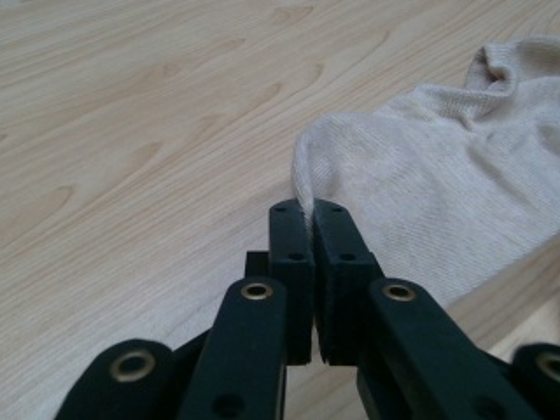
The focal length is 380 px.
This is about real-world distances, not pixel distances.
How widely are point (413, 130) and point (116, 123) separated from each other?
0.164 meters

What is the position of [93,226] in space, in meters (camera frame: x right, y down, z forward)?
(-0.089, 0.008, 0.177)

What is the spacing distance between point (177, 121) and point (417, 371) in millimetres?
198

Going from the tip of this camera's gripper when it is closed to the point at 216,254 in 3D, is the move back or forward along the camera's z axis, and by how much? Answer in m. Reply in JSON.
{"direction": "forward", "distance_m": 0.054}

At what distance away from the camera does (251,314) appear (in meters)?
0.066

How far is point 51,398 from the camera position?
0.134 m

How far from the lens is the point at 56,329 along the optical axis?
14.8 centimetres

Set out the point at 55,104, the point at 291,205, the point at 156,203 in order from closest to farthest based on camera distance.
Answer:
the point at 291,205
the point at 156,203
the point at 55,104

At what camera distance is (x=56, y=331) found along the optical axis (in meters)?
0.148

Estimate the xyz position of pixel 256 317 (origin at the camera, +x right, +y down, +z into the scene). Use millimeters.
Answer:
(-4, 18, 65)

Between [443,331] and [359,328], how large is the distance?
0.020m

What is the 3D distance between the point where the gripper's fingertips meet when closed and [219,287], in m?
0.061

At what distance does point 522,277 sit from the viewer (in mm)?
162

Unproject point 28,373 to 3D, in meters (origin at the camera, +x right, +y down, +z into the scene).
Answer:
(-0.095, 0.062, 0.139)

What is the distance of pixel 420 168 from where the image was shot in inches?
5.38

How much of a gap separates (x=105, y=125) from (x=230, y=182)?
0.291 ft

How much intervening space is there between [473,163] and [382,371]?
10.1 centimetres

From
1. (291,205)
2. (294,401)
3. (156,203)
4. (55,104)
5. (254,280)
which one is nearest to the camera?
(254,280)

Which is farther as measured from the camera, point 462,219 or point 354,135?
point 354,135

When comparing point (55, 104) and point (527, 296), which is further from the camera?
point (55, 104)

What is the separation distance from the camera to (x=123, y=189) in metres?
0.190

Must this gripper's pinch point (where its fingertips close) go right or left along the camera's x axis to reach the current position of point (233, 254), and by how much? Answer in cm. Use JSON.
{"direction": "left", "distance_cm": 2.7}

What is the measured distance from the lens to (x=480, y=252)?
0.369 feet

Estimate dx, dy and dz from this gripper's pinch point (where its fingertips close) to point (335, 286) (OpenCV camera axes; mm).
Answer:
(5, 8, -36)

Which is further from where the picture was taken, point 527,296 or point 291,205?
point 527,296

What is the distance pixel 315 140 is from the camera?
5.65 inches

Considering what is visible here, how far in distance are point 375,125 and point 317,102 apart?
0.082 meters
